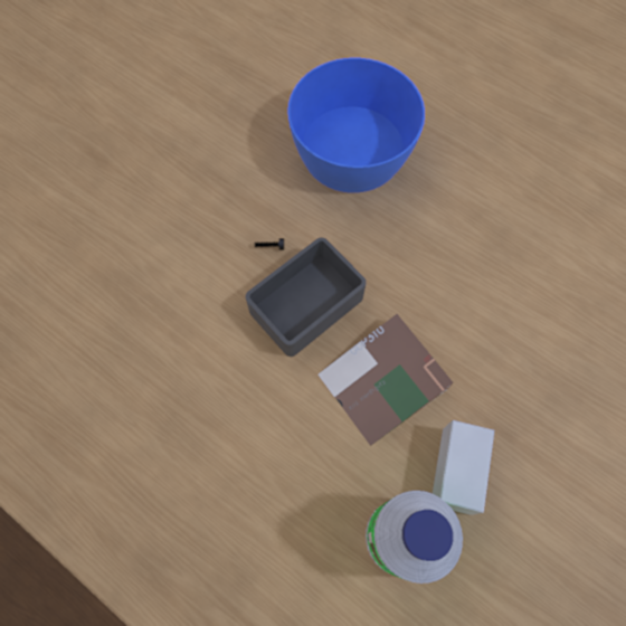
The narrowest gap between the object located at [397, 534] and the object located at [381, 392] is 0.046 m.
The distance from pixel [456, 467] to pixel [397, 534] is 0.096 m.
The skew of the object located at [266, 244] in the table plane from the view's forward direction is 89°.
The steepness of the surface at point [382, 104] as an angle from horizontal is 74°.
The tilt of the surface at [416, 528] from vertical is 90°.
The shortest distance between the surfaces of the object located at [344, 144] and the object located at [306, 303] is 0.063 m.
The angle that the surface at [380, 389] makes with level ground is 15°.
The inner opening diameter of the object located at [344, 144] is 0.125 m.
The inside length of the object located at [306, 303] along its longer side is 0.085 m.
